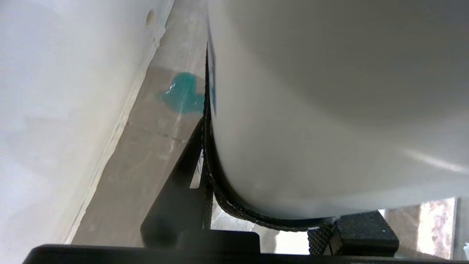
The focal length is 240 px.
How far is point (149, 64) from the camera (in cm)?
25.6
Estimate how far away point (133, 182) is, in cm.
23.0
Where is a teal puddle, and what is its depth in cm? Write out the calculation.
Position in the image: (183, 97)
Edges: (182, 114), (183, 72)
Apparent size = sqrt((183 - 182)^2 + (114 - 72)^2) = 42 px
Actual size: about 4.8 cm
Distance = focal length * actual size / apparent size = 240 * 4.8 / 42 = 27.4 cm
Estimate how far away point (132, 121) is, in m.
0.240
